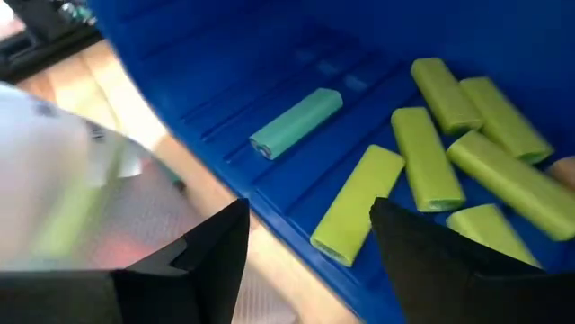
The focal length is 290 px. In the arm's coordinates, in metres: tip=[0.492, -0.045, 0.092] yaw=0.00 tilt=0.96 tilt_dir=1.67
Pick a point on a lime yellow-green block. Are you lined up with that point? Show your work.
Lime yellow-green block: at (342, 229)
Spot straight below the gripper: (323, 267)
Gap right in the picture ~ 0.013 m
Gap up in the picture ~ 0.020 m
Picture right, in the arm's axes = (cos(yaw), sin(yaw)) = (cos(0.00), sin(0.00)) = (1.000, 0.000)
Picture up, in the arm's axes = (-sin(yaw), cos(yaw)) = (0.000, 1.000)
Move = gap right * picture right + gap up * picture up = 0.013 * (1.000, 0.000) + 0.020 * (0.000, 1.000) = (0.013, 0.020) m
Goal = tip + move = (0.492, -0.045) + (0.013, 0.020) = (0.505, -0.025) m
Length of the move = sqrt(0.013**2 + 0.020**2) = 0.024 m
Lined up (within 0.02 m)? 0.024 >= 0.02, so no
